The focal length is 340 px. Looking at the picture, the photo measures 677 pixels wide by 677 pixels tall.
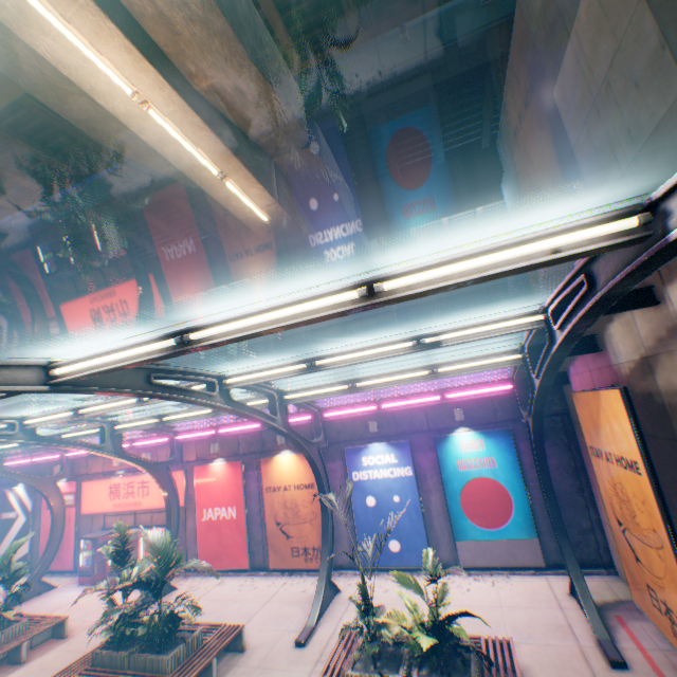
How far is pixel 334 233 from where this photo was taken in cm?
1379

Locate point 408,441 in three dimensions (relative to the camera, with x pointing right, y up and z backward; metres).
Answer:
(2.68, -3.93, -12.91)

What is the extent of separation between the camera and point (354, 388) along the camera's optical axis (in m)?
9.95

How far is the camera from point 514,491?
1146 centimetres

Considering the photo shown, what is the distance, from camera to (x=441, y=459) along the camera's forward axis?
12383 millimetres

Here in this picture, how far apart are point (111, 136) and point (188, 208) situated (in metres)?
6.48

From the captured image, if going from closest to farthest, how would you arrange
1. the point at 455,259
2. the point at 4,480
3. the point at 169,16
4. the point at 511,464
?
the point at 455,259, the point at 169,16, the point at 511,464, the point at 4,480

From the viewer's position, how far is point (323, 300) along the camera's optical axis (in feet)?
11.4

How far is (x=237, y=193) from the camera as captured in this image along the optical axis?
959cm

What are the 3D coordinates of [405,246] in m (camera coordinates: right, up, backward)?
(3.84, 5.23, -19.36)

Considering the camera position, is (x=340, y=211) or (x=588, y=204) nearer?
(x=588, y=204)

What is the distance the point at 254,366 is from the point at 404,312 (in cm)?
1848

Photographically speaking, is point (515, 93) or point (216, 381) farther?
point (515, 93)

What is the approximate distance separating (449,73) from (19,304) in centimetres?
2618

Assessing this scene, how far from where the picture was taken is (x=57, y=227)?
15.9 metres

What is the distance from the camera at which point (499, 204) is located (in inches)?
707

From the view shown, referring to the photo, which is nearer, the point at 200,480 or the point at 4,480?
the point at 200,480

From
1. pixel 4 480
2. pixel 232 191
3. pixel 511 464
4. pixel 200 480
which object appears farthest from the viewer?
pixel 4 480

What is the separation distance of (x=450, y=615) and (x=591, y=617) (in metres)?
4.23

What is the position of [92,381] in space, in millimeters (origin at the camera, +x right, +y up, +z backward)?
(-3846, -670, -5293)

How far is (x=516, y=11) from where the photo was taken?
27.7 ft

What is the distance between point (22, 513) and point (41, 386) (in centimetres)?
2206

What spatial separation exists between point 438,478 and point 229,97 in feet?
43.3
